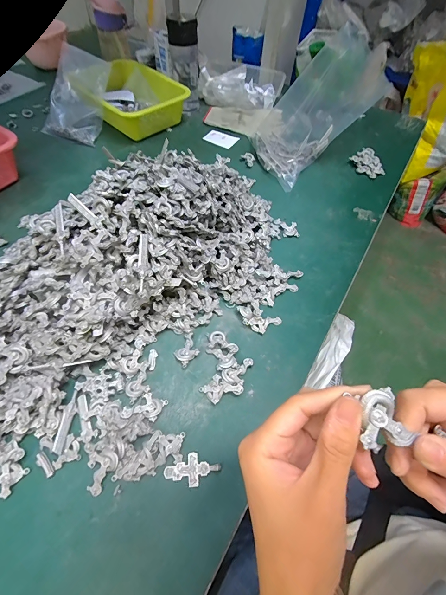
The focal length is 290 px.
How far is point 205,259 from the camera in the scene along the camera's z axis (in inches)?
16.31

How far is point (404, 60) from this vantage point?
151.4 centimetres

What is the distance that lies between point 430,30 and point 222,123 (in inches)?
60.91

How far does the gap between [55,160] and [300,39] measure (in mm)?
1789

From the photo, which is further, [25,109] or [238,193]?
[25,109]

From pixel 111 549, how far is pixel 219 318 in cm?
27.1

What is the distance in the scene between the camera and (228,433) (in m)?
0.335

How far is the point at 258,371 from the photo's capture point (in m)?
0.376

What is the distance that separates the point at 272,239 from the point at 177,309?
0.220 m

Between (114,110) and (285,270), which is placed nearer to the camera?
(285,270)

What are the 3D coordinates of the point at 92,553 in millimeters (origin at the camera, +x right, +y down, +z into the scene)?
(-122, 238, 274)

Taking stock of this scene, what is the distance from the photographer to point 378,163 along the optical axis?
2.094 ft

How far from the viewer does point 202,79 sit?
2.558 feet

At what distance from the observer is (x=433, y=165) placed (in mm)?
1471

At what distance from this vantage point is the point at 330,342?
2.778 feet

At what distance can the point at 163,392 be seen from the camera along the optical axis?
0.360m

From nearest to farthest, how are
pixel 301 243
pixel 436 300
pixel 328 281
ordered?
1. pixel 328 281
2. pixel 301 243
3. pixel 436 300

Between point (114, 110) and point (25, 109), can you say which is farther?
point (25, 109)

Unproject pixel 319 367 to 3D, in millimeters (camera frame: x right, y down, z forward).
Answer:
(256, 185, 781)

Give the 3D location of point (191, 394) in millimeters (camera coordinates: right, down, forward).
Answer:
(-39, 119, 361)

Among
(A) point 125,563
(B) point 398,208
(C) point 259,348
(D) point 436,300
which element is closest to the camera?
(A) point 125,563

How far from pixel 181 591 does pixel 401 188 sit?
72.35 inches

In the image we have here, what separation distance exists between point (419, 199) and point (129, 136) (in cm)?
155.9
